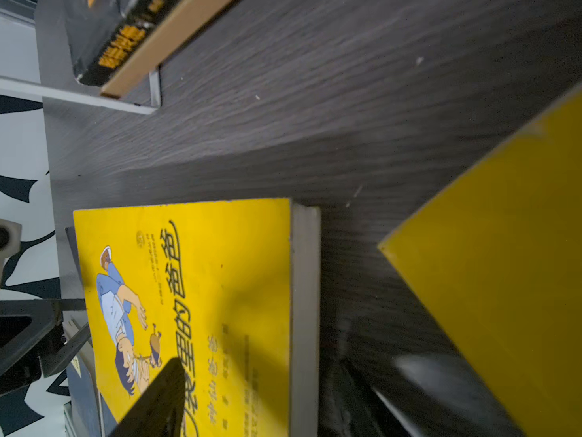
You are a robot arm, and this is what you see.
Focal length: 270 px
1. If the dark book seen at (114,10) drifted to the right in the image and the yellow book seen at (525,256) didn't move, would the two get closer horizontally?
yes
2. An arrow drawn on the photo from the dark book seen at (114,10) to the yellow book seen at (525,256) points which way horizontally, right or left?
right
